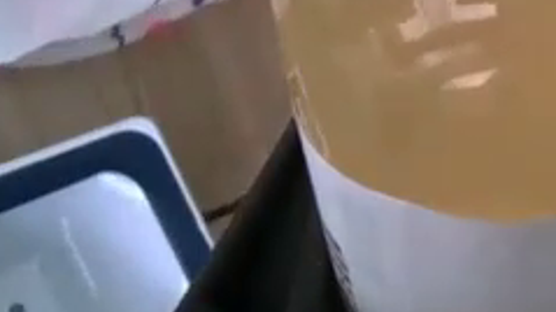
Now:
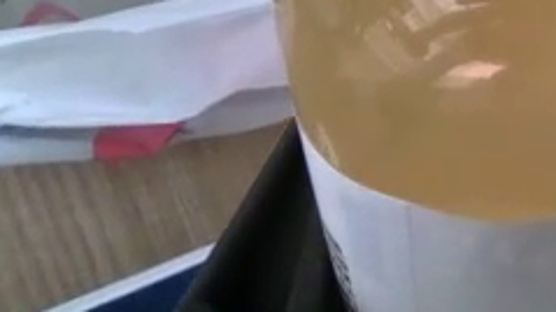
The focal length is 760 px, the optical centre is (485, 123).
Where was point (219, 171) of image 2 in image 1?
[35, 94]
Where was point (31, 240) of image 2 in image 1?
out of view
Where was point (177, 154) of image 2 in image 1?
out of view
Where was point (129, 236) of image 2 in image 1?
out of view
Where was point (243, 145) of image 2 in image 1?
[55, 76]
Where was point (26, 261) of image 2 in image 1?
out of view
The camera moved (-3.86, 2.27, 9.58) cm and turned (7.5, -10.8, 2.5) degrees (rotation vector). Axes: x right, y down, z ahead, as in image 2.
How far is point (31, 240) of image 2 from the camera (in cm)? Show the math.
In image 1: out of view, so can't triangulate
Depth by eye ≈ 20.3 cm
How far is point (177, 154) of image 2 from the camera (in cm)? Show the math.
In image 1: out of view, so can't triangulate
Depth by eye ≈ 23.3 cm
